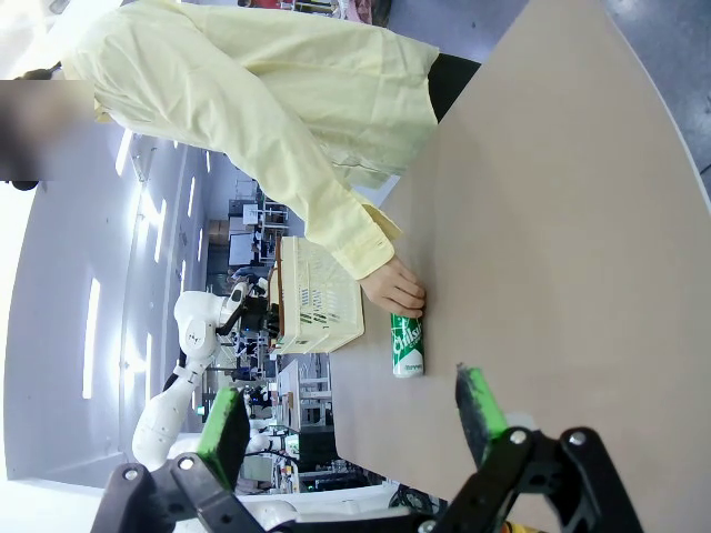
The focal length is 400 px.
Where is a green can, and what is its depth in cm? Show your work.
Pixel: (408, 363)
Edge pixels: (406, 318), (408, 377)
Span in pixels = √((408 - 406)² + (377 - 318)²) = 59 px
True span ≈ 10.1 cm
Depth = focal length × true span / span in pixels = 400 × 10.1 / 59 = 68.5 cm
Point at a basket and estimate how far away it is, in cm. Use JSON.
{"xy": [322, 310], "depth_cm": 95.1}
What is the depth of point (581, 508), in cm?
7.6
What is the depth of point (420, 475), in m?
0.643
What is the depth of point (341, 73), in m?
0.660
